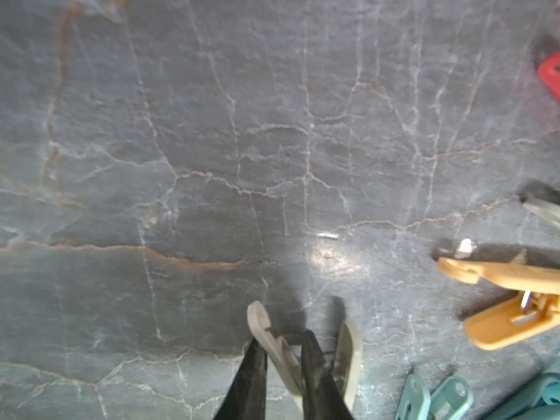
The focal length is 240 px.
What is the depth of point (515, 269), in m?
0.09
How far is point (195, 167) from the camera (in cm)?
6.8
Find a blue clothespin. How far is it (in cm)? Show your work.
Pixel: (449, 403)
Edge pixels: (401, 397), (473, 397)
Size in the image = 473 − 401 = 72 px
Physical size ≈ 3.2 cm
Depth = focal length × physical size / size in the image = 240 × 3.2 / 72 = 10.7 cm
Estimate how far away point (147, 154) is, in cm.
6.5
